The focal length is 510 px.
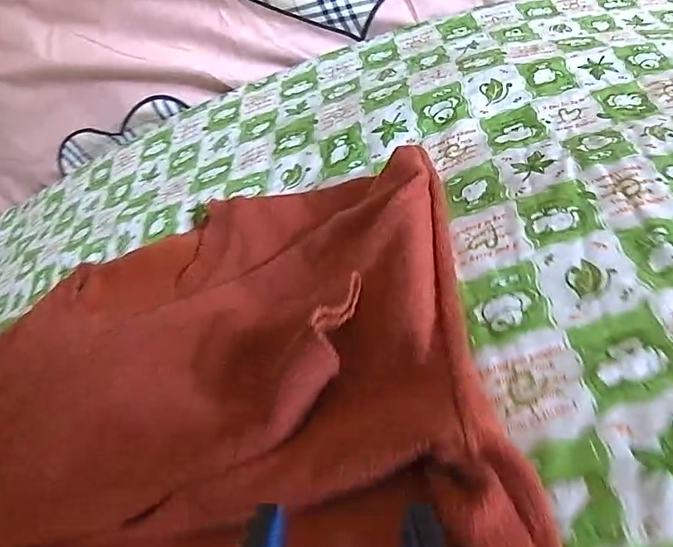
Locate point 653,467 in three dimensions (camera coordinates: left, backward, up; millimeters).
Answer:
(-100, -129, -55)

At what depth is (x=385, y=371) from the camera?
0.656 ft

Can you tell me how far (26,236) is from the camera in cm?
56.1

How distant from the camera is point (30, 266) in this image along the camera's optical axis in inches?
19.32

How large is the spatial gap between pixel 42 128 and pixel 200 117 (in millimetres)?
224

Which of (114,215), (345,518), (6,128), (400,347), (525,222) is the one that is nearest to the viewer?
(345,518)

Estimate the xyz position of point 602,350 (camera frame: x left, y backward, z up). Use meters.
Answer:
(-0.101, -0.174, -0.025)

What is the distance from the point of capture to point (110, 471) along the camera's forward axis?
23.9cm

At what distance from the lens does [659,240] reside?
20.0 centimetres

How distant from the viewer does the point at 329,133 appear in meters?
0.399

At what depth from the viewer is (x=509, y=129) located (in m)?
0.317

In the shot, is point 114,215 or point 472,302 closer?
point 472,302

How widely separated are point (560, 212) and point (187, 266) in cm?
24.9

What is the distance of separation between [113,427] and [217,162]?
0.877ft

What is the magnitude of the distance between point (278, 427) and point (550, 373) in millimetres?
112

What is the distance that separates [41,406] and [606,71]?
468mm

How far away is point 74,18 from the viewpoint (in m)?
0.467

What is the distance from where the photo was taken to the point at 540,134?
0.982ft

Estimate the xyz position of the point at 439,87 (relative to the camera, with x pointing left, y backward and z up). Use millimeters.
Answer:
(-76, -365, 144)

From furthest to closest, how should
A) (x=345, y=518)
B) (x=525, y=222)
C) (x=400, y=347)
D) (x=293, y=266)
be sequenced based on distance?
(x=293, y=266) → (x=525, y=222) → (x=400, y=347) → (x=345, y=518)

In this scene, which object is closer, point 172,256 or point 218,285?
point 218,285

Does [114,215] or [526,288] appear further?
[114,215]

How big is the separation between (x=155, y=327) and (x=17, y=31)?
0.441m
